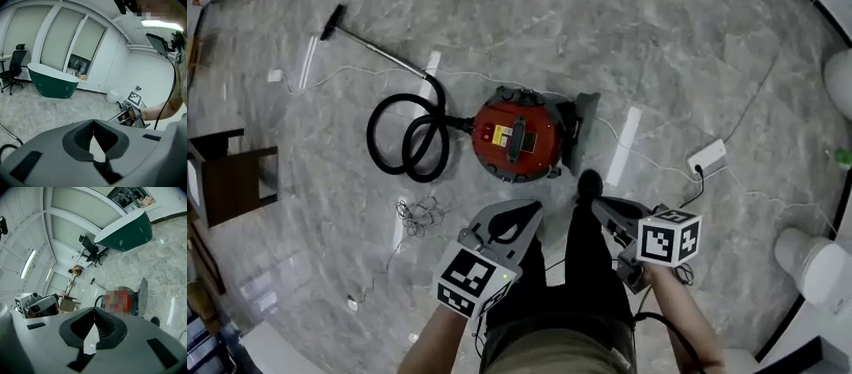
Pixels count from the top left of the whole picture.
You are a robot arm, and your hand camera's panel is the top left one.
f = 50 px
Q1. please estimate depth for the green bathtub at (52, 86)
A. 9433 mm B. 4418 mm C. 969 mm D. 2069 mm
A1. C. 969 mm

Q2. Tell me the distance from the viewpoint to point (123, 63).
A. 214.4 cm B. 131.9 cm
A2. A. 214.4 cm

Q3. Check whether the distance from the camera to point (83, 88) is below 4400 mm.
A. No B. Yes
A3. B. Yes

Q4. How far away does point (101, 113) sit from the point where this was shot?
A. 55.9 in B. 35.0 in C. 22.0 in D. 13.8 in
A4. A. 55.9 in

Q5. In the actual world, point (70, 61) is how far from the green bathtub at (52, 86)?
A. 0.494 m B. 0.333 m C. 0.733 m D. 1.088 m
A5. D. 1.088 m

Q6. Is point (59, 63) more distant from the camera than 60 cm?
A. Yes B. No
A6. A. Yes

